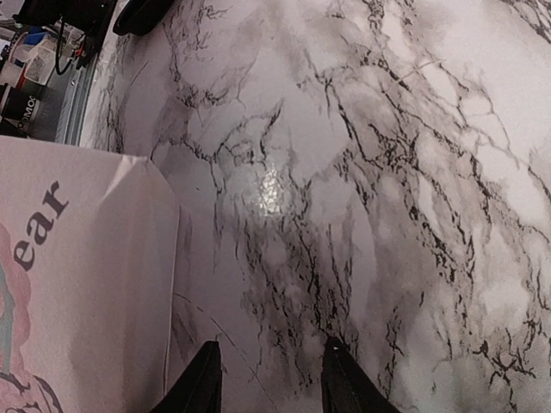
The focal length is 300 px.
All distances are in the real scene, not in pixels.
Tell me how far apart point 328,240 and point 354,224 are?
0.038ft

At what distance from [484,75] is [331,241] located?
9.0cm

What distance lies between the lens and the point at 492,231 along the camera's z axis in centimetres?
7.9

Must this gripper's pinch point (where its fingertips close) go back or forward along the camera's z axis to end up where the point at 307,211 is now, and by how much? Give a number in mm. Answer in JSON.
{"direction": "forward", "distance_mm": 25}

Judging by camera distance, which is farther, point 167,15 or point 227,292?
point 167,15

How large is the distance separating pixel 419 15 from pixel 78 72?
46.7 cm

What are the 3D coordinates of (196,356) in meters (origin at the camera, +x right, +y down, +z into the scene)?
(-0.022, 0.046, 0.080)

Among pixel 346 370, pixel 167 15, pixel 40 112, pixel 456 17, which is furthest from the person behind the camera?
pixel 40 112

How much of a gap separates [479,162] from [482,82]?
0.107ft

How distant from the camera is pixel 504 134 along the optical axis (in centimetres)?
8.0

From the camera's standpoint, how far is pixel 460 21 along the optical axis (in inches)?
3.60

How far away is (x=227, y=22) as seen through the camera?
0.173 metres

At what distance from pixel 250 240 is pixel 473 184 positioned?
0.307 ft

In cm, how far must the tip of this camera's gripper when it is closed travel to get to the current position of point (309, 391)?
3.0

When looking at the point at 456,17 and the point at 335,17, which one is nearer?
the point at 456,17

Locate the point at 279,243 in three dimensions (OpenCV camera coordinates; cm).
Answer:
(0.5, 1.6, 12.3)

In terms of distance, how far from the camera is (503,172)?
79mm

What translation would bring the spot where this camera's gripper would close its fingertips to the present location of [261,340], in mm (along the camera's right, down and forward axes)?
(-4, 7, 26)

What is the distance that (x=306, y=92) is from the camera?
128 mm

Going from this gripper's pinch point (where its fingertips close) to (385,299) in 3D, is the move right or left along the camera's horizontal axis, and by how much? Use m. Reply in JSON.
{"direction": "right", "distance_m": 0.040}

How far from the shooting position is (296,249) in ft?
0.388

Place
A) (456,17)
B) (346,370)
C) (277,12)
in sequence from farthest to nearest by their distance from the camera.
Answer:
1. (277,12)
2. (456,17)
3. (346,370)

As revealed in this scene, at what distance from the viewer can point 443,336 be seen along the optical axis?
0.267 ft

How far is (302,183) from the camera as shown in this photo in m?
0.122

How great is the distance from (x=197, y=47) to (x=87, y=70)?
272 millimetres

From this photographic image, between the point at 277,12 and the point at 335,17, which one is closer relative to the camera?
the point at 335,17

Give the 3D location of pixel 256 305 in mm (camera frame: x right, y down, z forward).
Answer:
(-5, 43, 124)
